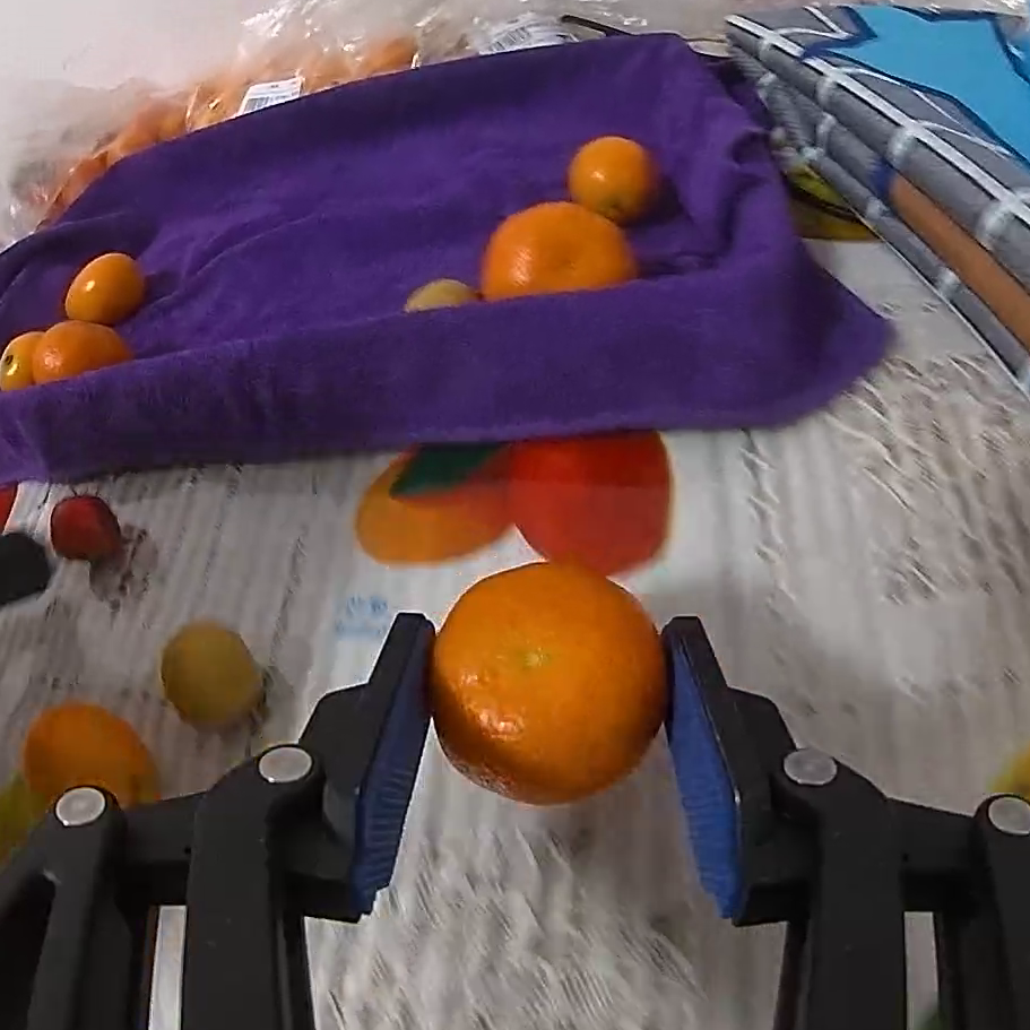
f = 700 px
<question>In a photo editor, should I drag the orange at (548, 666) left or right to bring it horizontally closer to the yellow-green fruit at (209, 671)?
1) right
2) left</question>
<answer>2</answer>
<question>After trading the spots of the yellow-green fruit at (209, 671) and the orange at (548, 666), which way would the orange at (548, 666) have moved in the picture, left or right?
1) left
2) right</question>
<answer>1</answer>
